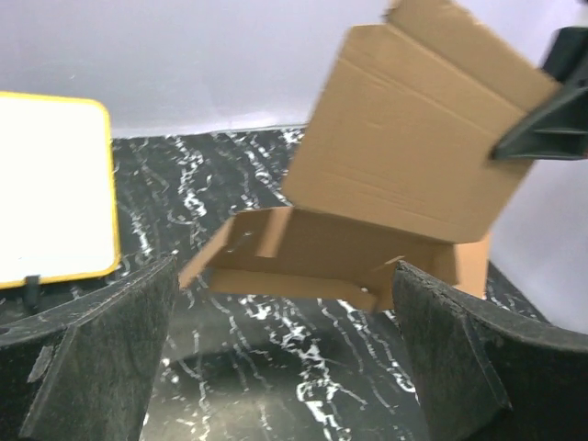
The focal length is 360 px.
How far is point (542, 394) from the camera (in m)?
0.06
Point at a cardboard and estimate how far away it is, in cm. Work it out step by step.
Pixel: (425, 87)
Edge pixels: (383, 226), (474, 18)
Apparent size = √((474 - 383)² + (226 - 18)²) = 227 px
True size ≈ 15.6 cm
Depth = focal length × true size / apparent size = 360 × 15.6 / 227 = 24.7 cm
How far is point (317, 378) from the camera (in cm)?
44.6
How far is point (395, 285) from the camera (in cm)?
14.5
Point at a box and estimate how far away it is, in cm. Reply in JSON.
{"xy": [390, 181], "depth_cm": 27.3}
